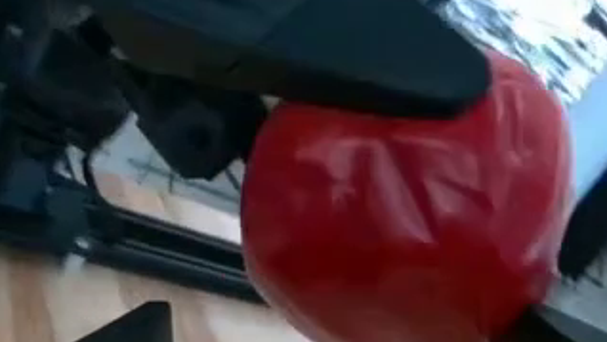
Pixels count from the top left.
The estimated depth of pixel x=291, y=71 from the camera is 10.5 cm.
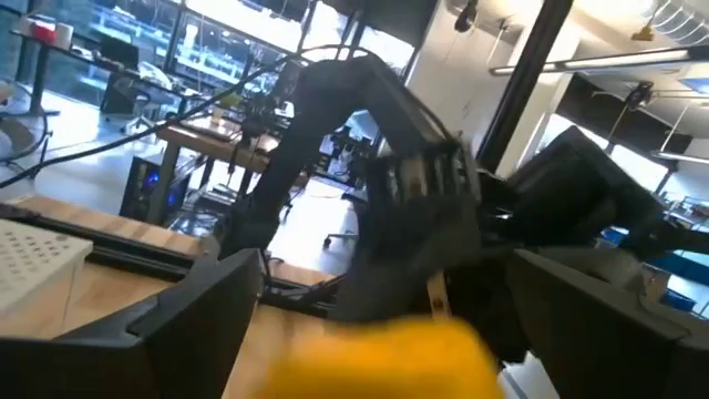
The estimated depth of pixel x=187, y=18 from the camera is 372.7 cm.
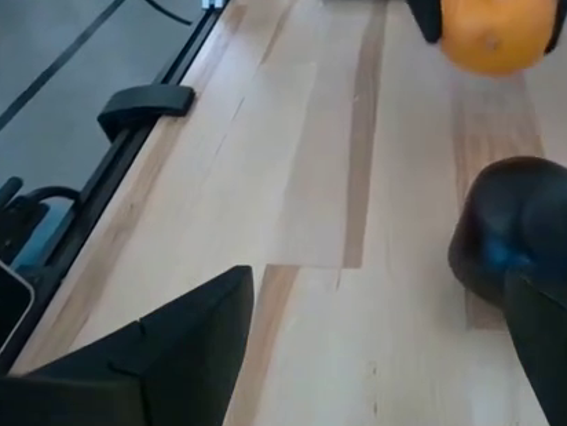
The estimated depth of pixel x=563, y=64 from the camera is 26.2 cm.
